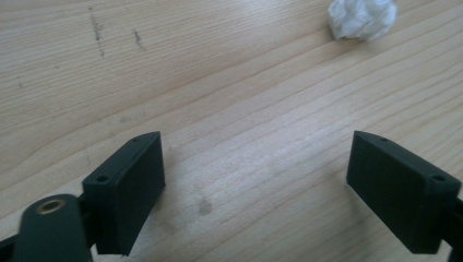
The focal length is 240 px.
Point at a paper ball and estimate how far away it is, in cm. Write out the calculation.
Position in the image: (363, 19)
Endpoints: (329, 20), (395, 20)
Size in the image = 395 − 329 = 66 px
Actual size ≈ 3.4 cm
Depth = focal length × actual size ÷ size in the image = 240 × 3.4 ÷ 66 = 12.4 cm
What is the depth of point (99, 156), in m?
0.115
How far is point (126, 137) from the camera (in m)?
0.119
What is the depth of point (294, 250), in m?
0.102
